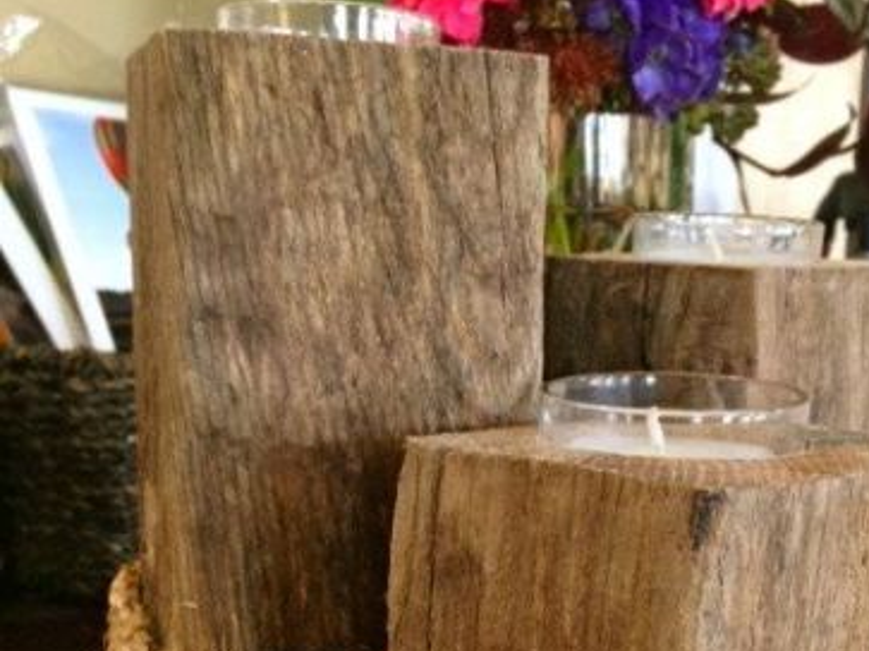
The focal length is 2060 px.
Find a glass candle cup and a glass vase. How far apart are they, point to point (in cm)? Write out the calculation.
Glass candle cup: pixel (671, 415), depth: about 46.5 cm
Glass vase: pixel (628, 175), depth: about 72.5 cm
Gap across the image: about 9.0 cm
Depth gap = 72.5 - 46.5 = 26.0 cm
Straight-line distance = sqrt(gap across the image^2 + depth gap^2) = sqrt(9.0^2 + 26.0^2) = 27.5 cm
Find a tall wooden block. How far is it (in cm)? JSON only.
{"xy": [310, 362], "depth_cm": 50.2}
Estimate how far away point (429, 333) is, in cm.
51.2
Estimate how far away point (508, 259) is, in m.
0.518
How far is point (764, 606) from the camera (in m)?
0.421
